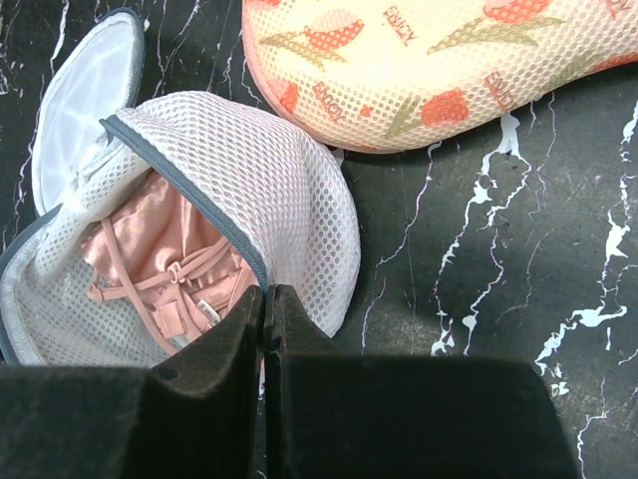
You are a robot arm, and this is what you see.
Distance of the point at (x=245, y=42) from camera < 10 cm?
nope

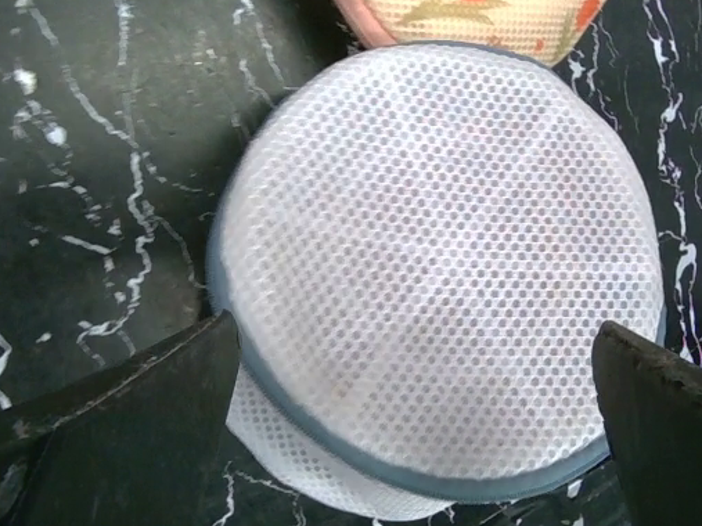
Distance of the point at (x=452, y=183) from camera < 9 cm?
nope

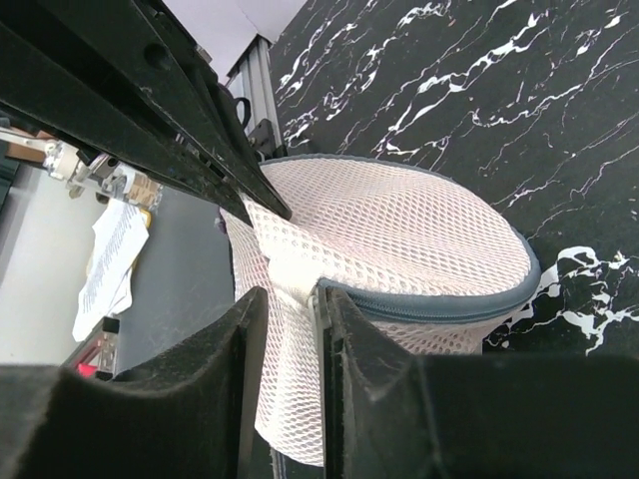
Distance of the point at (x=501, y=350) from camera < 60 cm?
yep

